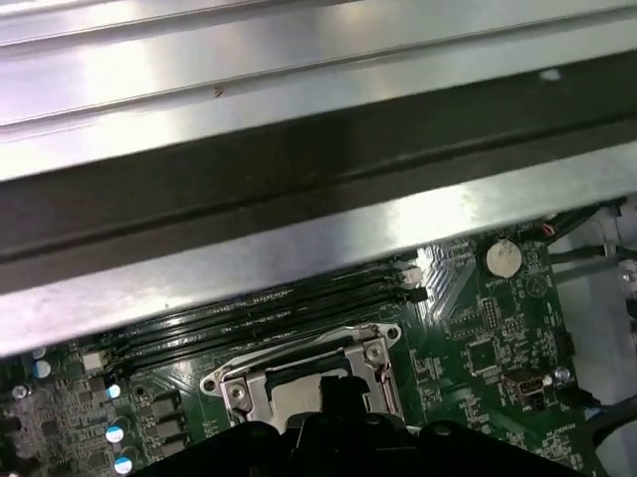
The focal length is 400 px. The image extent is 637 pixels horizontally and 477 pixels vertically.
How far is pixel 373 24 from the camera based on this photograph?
22.8 centimetres

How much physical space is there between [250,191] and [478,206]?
2.9 cm

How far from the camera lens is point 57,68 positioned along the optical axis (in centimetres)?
20.6

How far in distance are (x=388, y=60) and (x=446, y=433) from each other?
0.663 feet

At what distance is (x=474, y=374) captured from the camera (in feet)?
0.683

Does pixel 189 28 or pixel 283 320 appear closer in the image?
pixel 283 320

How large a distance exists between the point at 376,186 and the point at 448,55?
0.734ft

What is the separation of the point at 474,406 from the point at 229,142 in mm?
212

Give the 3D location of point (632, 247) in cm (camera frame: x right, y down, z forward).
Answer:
(18.7, 0.3, 23.1)

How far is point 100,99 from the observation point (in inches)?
8.20

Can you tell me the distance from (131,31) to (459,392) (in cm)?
26.1

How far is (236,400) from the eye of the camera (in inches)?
7.42

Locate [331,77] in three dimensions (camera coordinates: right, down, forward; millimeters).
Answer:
(9, -95, 226)

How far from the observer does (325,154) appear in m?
0.047

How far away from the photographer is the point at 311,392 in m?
0.189

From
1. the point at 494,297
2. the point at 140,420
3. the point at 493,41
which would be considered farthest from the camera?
the point at 493,41

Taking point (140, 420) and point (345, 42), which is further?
point (345, 42)

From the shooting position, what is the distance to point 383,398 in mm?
195

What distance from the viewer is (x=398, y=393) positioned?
0.665 feet

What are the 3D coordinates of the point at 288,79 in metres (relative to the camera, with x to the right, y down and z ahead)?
(-0.016, -0.093, 0.223)

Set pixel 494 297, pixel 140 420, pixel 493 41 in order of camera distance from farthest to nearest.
1. pixel 493 41
2. pixel 494 297
3. pixel 140 420

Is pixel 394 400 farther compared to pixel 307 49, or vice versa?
pixel 307 49

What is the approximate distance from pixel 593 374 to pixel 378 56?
0.227m
